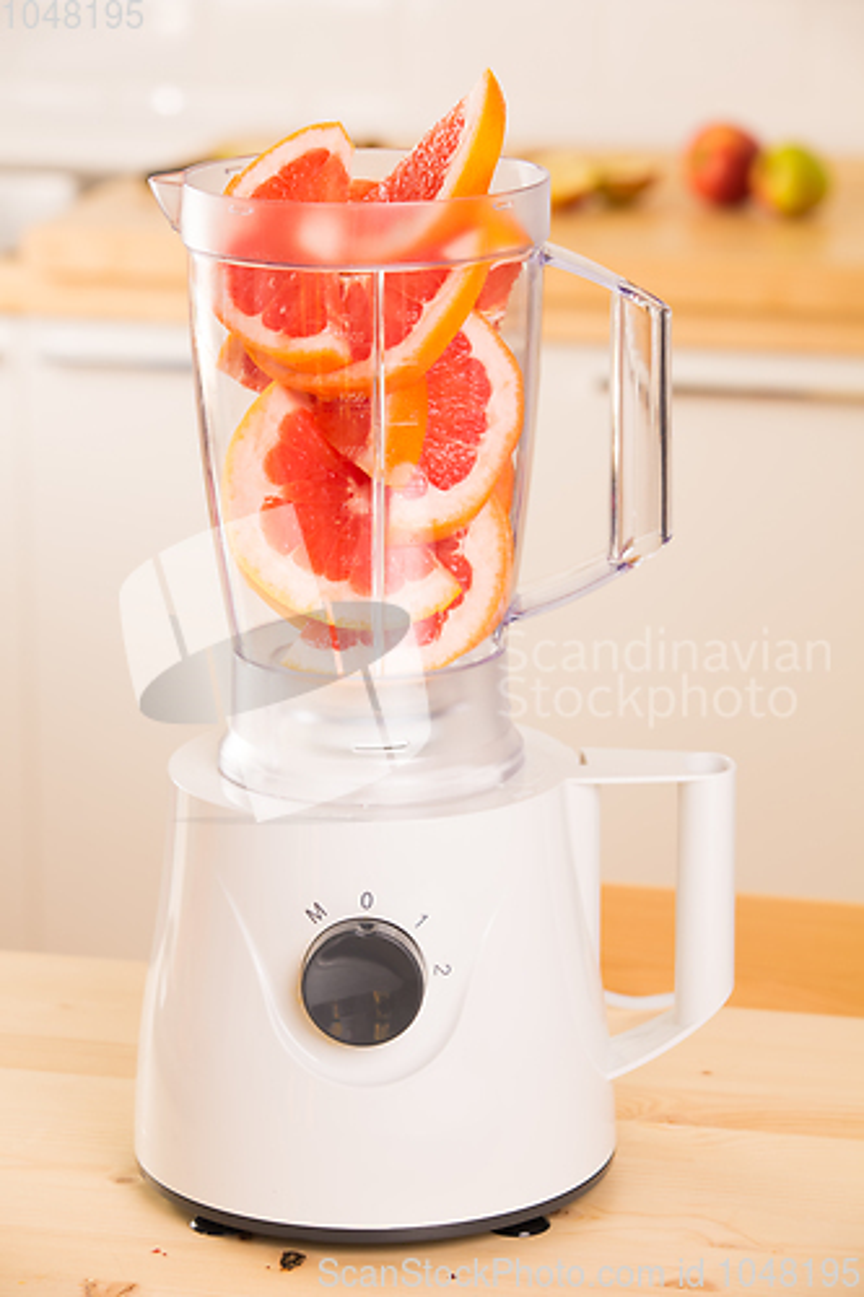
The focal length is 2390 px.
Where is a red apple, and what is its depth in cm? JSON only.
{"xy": [720, 164], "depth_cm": 201.7}
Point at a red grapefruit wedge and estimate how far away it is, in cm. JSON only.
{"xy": [315, 520], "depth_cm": 83.4}
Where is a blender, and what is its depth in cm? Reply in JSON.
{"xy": [387, 735], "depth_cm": 82.8}
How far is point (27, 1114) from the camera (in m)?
0.894
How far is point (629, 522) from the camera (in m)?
0.873
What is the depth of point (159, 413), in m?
1.811
